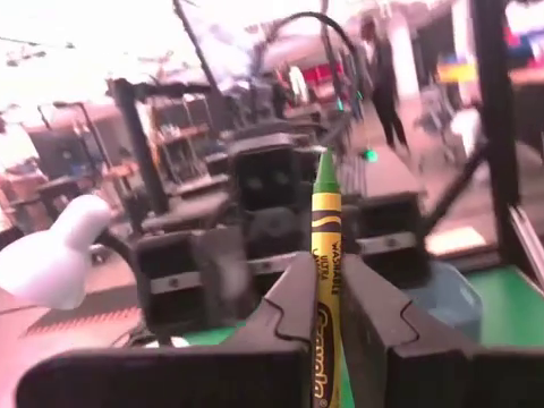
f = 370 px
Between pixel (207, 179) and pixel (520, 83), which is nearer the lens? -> Pixel (207, 179)
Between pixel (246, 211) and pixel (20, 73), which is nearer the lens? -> Pixel (246, 211)
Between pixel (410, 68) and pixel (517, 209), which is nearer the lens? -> Pixel (517, 209)
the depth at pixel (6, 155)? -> 4.10 m
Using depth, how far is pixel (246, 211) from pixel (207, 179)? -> 1.09 m
